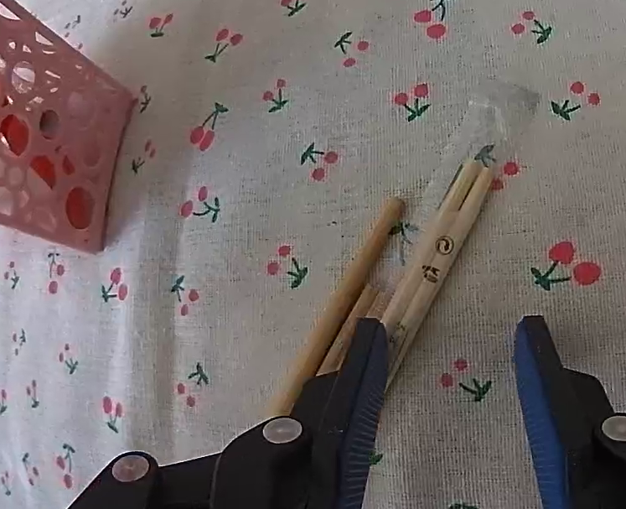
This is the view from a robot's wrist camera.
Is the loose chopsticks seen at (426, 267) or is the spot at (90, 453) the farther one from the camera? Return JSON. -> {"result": "spot at (90, 453)"}
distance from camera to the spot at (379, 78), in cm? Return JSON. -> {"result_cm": 15.2}
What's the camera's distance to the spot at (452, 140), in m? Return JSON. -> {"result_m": 0.138}
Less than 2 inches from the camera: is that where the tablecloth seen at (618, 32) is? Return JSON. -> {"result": false}
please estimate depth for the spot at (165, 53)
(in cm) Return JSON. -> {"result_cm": 19.5}
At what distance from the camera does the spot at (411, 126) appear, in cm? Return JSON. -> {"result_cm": 14.4}
